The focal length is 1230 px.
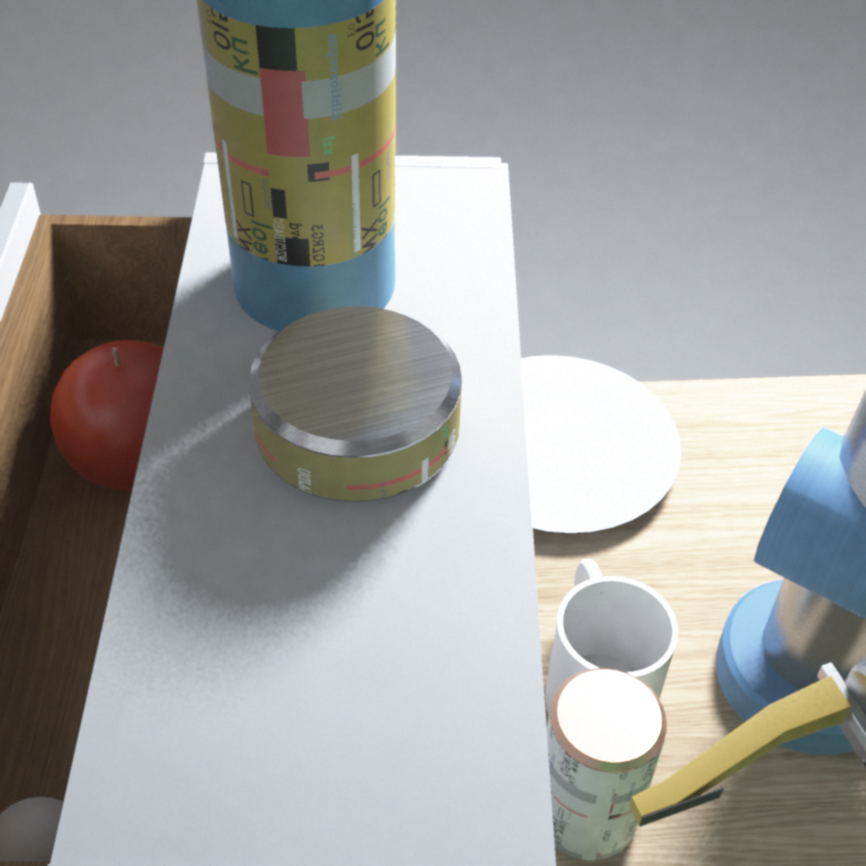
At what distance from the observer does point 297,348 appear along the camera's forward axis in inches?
19.49

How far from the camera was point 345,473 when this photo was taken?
46.8 cm

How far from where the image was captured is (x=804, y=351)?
2.004 m

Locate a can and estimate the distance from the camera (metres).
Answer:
(356,403), 0.475 metres

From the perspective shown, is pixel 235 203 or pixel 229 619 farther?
pixel 235 203

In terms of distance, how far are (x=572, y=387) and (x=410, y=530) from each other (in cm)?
57.0

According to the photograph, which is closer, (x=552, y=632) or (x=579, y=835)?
(x=579, y=835)

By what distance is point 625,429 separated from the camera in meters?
1.001

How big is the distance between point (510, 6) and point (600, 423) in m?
2.000

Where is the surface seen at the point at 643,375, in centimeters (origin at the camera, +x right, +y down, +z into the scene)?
(33.5, -9.2, 195.7)

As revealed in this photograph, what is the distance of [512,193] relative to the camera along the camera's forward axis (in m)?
2.283

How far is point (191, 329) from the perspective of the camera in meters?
0.553

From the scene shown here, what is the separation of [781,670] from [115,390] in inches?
18.67

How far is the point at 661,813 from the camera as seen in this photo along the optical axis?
0.524m

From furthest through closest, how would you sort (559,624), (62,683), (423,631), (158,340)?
(559,624) → (158,340) → (62,683) → (423,631)

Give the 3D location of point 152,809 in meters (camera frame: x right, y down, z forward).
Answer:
(-0.091, 0.122, 0.396)

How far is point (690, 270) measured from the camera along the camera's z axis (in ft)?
7.019

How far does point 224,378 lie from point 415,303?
0.097 metres
